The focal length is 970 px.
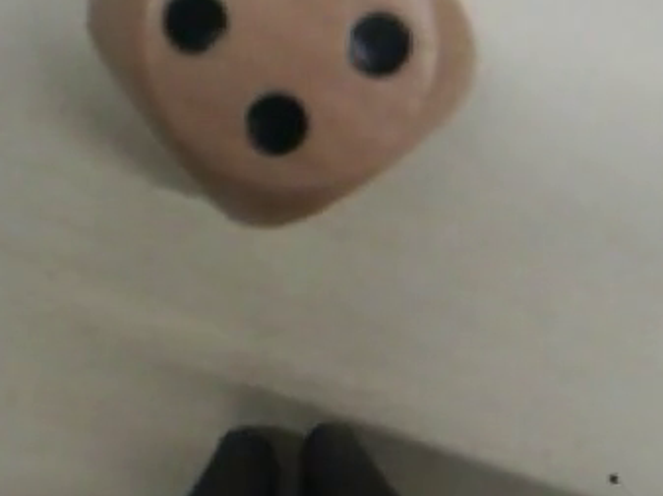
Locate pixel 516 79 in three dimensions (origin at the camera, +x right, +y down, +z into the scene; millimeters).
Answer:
(21, -20, 116)

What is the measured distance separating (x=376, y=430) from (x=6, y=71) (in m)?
0.06

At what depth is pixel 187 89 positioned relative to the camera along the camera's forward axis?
86mm

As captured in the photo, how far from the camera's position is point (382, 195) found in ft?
0.39

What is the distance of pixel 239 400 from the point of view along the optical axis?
0.399ft

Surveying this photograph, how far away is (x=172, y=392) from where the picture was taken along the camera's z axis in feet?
0.40

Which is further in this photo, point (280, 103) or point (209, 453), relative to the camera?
point (209, 453)

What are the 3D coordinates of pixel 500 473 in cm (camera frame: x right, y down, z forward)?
(2.2, 2.9, 12.8)

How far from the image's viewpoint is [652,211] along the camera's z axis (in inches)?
4.79

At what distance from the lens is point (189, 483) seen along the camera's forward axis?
0.406 feet

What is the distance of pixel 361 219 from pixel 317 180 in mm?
30

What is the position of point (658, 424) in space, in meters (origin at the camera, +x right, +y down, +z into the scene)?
(0.042, 0.023, 0.128)

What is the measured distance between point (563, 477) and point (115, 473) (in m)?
0.06

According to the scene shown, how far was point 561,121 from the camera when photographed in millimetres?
118

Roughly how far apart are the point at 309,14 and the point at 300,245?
0.04m

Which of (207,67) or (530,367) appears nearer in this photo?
(207,67)

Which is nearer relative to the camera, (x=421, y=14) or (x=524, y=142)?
(x=421, y=14)

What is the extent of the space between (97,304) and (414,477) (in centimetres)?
4.7

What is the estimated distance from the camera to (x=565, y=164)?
0.12 m

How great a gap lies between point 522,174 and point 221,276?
1.51 inches

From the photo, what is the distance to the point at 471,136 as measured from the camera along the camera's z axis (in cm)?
11.7
